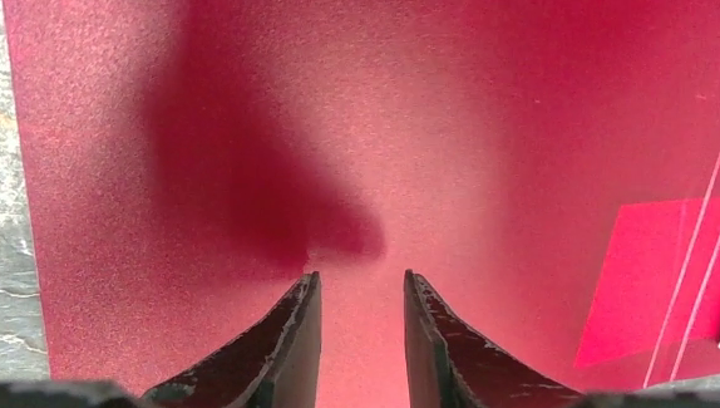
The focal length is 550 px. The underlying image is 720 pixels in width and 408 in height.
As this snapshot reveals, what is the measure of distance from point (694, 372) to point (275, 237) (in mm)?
226

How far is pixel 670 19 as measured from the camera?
0.584 ft

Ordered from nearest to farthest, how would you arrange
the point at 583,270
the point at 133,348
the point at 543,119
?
the point at 133,348
the point at 543,119
the point at 583,270

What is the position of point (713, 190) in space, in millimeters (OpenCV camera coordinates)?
(143, -6, 216)

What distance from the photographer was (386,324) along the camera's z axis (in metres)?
0.182

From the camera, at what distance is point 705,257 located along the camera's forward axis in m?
0.230

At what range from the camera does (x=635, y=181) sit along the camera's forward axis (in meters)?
0.198

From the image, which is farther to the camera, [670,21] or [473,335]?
[670,21]

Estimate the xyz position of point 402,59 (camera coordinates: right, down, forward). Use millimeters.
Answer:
(12, -40, 151)

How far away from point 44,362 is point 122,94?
0.076 m

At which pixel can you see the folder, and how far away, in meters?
(430, 106), 0.159 meters

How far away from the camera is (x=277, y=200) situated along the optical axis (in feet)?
0.500

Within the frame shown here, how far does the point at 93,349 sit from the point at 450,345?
0.106 m

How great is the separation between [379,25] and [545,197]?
0.277ft

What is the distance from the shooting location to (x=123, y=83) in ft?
0.423

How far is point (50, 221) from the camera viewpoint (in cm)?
13.4

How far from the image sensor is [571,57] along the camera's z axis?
170 millimetres

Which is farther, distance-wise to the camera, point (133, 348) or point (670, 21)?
point (670, 21)
